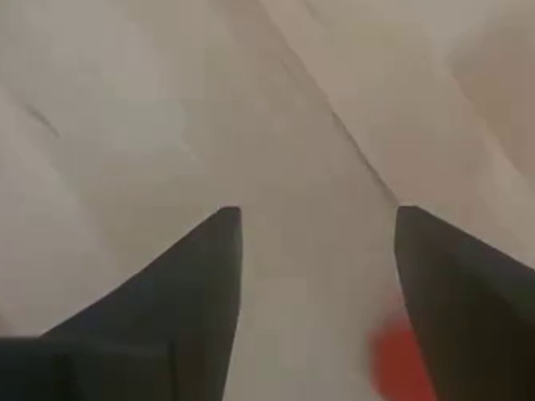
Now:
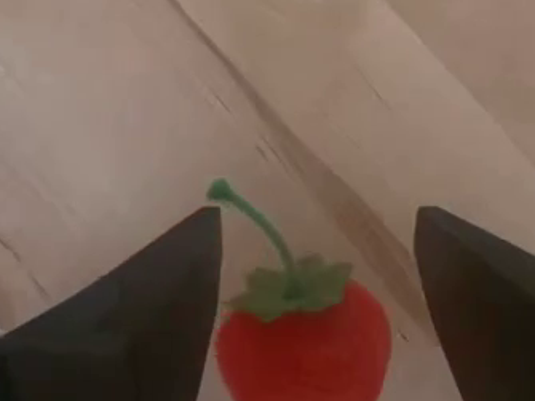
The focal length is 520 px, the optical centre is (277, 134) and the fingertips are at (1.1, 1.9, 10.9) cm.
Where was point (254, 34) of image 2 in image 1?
[408, 167]
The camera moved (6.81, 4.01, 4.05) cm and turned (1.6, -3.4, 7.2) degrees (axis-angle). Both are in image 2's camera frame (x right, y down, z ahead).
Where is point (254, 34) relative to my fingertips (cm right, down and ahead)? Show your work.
In image 1: (408, 167)
Lens distortion: small
Corrected for the turn = (408, 167) rotated by (-1.6, 3.4, -7.2) degrees = (446, 163)
Parallax in x = 446 − 254 = 192 px
Pixels from centre = 446 − 277 = 169 px
Depth = (focal length × move right − pixels from centre × move ahead) / parallax = (520 × 6.81 − 169 × 4.05) / 192 = (3541.2 − 684.45) / 192 = 2856.75 / 192 = 14.9 cm
Right of the camera = (x − centre x) × depth / focal length = (254 − 277) × 14.9 / 520 = -0.7 cm
Down from the camera = (y − centre y) × depth / focal length = (34 − 134) × 14.9 / 520 = -2.9 cm
Offset = (right, down, depth) − fingertips = (-0.7, -2.9, 14.9) − (1.1, 1.9, 10.9) = (-1.8, -4.8, 4.0) cm
Is that point where the fingertips would close? no
